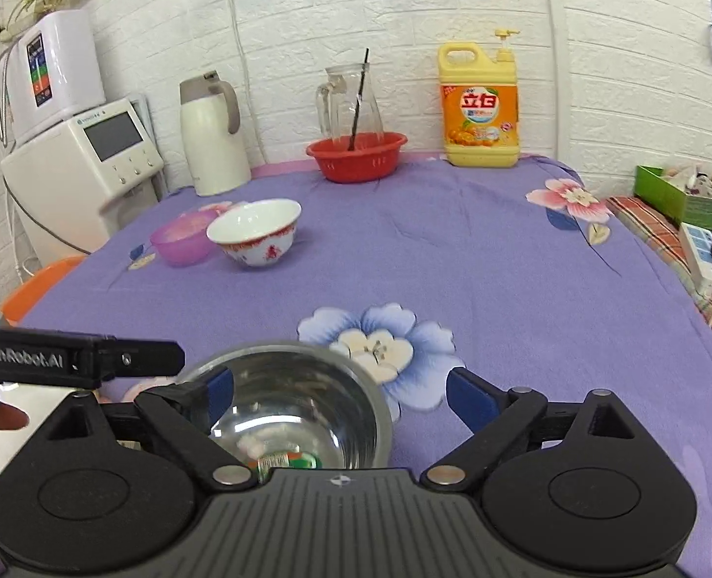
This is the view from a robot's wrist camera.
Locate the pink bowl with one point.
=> (181, 243)
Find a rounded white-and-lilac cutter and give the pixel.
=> No rounded white-and-lilac cutter in view, so I can't say.
